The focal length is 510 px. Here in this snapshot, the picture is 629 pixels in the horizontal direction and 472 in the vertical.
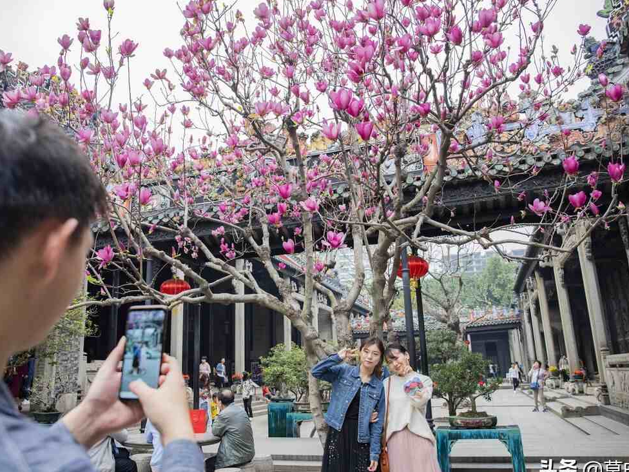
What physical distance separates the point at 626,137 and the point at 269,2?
5820 mm

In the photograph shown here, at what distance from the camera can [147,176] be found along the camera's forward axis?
848 centimetres

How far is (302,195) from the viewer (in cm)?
460

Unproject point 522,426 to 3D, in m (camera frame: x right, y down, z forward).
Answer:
(4.60, 4.23, 11.50)

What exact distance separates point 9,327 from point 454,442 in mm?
7242

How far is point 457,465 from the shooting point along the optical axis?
7.26 metres

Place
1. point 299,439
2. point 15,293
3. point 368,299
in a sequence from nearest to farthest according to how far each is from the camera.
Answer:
point 15,293 → point 299,439 → point 368,299

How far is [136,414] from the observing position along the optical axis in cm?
91

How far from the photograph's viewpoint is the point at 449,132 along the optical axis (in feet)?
11.7

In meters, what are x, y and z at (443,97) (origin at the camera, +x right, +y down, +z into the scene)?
(0.98, -1.06, 3.93)

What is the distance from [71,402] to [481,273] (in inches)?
1792

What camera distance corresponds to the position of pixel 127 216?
511cm

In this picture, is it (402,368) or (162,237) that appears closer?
(402,368)

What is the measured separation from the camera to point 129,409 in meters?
0.90

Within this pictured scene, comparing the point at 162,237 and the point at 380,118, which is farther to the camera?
the point at 162,237

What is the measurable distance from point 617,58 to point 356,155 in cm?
761

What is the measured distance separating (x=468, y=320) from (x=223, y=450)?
28.4 meters

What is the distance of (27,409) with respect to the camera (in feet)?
39.3

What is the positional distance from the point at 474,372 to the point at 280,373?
522 centimetres

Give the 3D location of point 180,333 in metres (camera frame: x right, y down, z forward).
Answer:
(-4.36, 3.18, 16.37)

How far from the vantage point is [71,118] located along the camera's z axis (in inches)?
196

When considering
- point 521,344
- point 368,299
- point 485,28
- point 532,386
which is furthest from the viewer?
point 521,344

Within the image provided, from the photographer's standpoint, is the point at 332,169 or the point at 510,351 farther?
the point at 510,351
